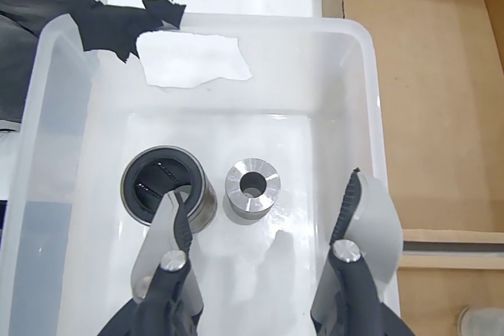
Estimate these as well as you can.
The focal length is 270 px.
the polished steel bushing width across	3.8 centimeters
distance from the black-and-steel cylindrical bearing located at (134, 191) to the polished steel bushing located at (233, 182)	6.1 centimeters
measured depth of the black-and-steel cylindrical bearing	16.3 centimeters
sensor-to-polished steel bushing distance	18.4 centimeters
